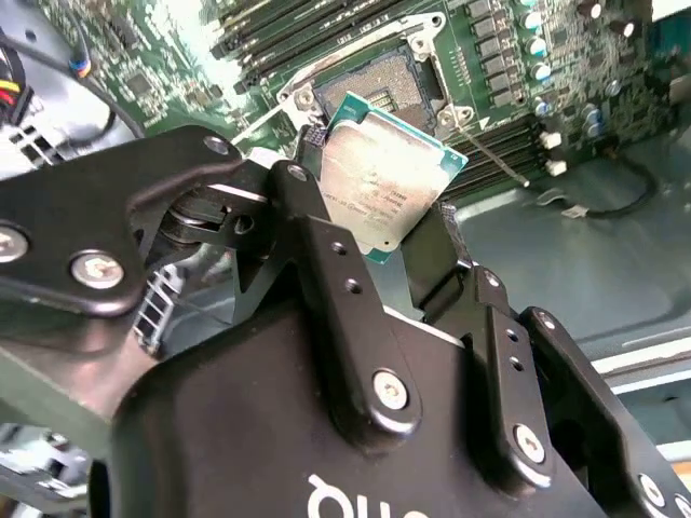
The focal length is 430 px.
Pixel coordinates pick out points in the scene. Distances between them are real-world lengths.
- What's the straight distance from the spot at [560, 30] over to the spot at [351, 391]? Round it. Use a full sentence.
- Measured point to point, the spot at [560, 30] and the spot at [351, 391] are 0.25 m apart.
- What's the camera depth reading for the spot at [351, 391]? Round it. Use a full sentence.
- The z-distance from the camera to the spot at [351, 391] is 0.06 m.
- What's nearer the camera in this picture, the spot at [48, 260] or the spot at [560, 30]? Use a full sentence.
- The nearer to the camera, of the spot at [48, 260] and the spot at [560, 30], is the spot at [48, 260].
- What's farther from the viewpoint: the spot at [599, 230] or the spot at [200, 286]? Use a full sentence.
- In this photo, of the spot at [599, 230] and the spot at [200, 286], the more distant one is the spot at [200, 286].
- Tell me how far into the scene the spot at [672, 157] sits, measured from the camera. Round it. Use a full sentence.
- Along the camera's viewing axis, the spot at [672, 157] is 0.23 m out.
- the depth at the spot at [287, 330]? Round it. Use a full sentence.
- From the viewpoint of this photo, the spot at [287, 330] is 0.08 m away.
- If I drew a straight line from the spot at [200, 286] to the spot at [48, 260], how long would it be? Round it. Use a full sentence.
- The estimated distance from the spot at [48, 260] to the spot at [200, 286] is 0.32 m.
